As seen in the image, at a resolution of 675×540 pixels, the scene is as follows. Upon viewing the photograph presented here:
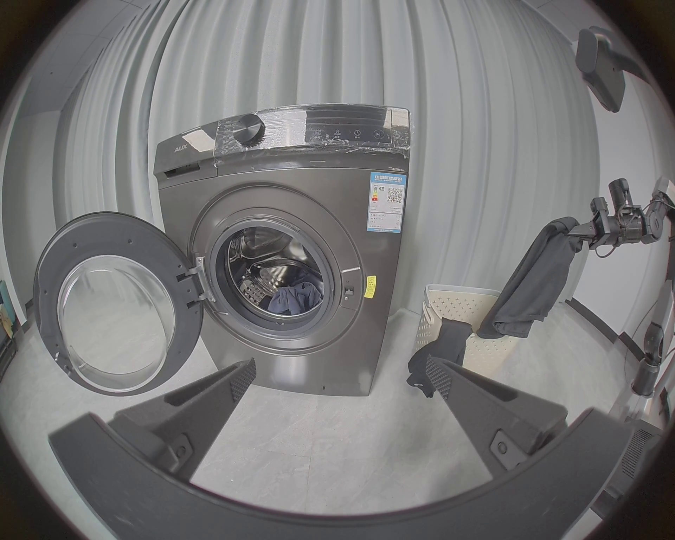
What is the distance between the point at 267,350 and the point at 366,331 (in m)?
0.305

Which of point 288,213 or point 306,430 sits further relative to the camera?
point 306,430

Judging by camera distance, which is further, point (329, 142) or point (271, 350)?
point (271, 350)

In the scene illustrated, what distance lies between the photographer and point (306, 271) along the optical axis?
2.387ft

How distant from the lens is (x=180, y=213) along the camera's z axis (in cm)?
34.9

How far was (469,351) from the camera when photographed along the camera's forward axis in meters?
0.489

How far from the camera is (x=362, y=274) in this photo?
0.386 meters

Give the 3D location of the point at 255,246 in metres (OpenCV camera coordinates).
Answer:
(-0.339, -0.090, 0.707)

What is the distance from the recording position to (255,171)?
30.6cm

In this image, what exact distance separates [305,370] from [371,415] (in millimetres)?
293

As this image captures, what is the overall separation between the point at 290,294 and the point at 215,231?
0.304 m

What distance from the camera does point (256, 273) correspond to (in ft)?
2.505

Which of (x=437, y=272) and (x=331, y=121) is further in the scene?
(x=437, y=272)

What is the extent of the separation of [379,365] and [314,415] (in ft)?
1.137

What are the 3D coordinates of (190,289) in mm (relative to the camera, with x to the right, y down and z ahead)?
(-368, 53, 378)

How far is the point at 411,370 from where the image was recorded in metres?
0.545

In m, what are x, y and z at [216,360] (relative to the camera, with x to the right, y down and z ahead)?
(-0.457, 0.349, 0.561)

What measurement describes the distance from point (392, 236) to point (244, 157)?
1.072 feet

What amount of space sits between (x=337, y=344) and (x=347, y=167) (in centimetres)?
42.2

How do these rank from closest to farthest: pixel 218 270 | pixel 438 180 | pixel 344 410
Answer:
pixel 218 270 < pixel 344 410 < pixel 438 180

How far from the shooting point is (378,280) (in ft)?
1.263

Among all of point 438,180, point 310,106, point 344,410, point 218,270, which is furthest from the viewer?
point 438,180

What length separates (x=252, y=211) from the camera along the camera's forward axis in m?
0.352
